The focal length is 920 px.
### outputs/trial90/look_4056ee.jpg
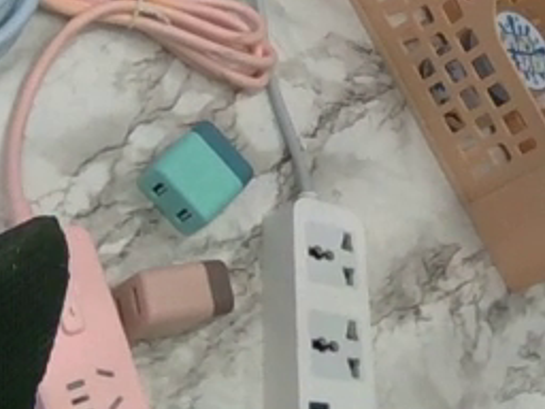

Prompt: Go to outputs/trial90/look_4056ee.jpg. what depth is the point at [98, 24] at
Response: About 20.0 inches.

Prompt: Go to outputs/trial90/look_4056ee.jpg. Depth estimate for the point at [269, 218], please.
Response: 20.5 inches, roughly.

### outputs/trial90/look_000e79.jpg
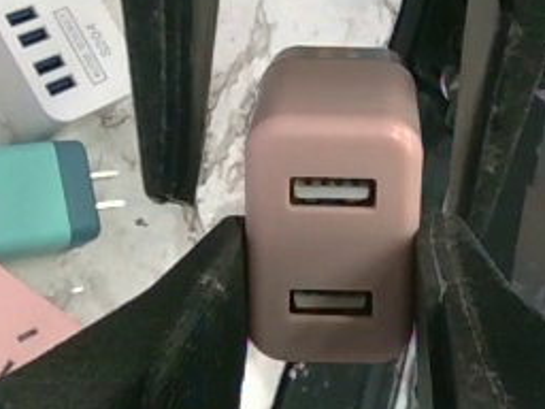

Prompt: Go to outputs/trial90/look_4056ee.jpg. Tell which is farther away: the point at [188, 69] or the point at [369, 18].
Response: My answer is the point at [369, 18].

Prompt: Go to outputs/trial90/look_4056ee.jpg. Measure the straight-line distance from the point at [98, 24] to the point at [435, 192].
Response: It comes to 9.7 inches.

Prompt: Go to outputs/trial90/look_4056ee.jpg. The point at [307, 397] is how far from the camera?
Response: 18.3 inches from the camera.

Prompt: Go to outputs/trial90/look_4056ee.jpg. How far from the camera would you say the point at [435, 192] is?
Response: 24.2 inches or so.

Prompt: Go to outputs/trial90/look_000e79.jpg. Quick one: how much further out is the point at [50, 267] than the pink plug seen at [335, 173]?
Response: 10.1 inches farther.

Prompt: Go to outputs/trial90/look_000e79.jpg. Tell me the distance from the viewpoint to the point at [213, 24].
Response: I'd estimate 6.4 inches.

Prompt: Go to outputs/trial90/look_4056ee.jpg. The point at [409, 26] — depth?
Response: The depth is 24.1 inches.

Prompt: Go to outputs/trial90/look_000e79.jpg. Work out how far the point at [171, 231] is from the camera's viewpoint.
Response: Approximately 16.6 inches.

